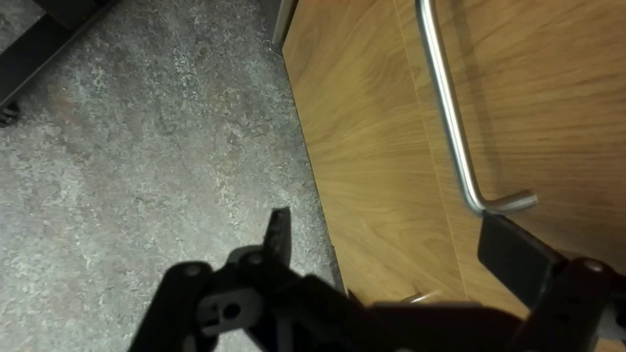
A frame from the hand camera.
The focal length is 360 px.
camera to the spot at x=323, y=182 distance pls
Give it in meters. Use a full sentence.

The distance from the camera to the spot at x=323, y=182 is 0.747 metres.

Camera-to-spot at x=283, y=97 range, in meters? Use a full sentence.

The distance between the camera and the spot at x=283, y=97 comes out to 0.898 metres.

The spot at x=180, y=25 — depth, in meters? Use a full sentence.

Looking through the camera, the spot at x=180, y=25 is about 0.848 metres away.

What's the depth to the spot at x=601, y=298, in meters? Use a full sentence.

The camera is separated from the spot at x=601, y=298 by 0.097 metres.

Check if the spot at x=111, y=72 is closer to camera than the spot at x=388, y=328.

no

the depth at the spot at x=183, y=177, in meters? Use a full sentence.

From where the picture was taken, the spot at x=183, y=177 is about 0.857 metres away.

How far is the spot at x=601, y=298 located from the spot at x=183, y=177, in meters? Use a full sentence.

As the crow flies, the spot at x=601, y=298 to the spot at x=183, y=177 is 0.855 metres.

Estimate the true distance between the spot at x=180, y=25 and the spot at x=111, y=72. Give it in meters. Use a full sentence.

distance from the spot at x=180, y=25 to the spot at x=111, y=72 is roughly 0.191 metres

